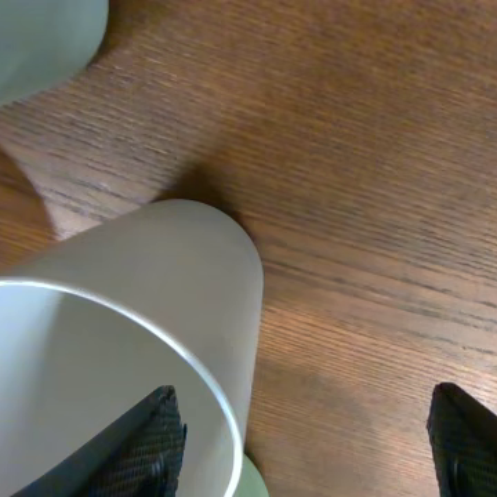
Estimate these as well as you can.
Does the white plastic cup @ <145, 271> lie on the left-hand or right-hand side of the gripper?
To center on the white plastic cup @ <145, 271>, the arm must translate left.

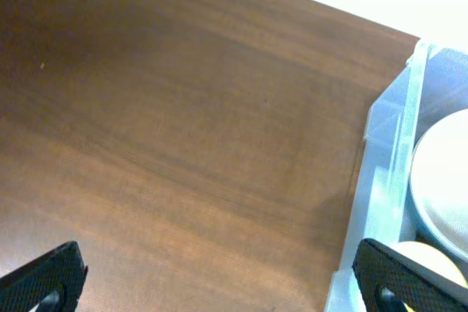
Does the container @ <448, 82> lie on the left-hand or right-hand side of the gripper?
To center on the container @ <448, 82>, the arm must translate right.

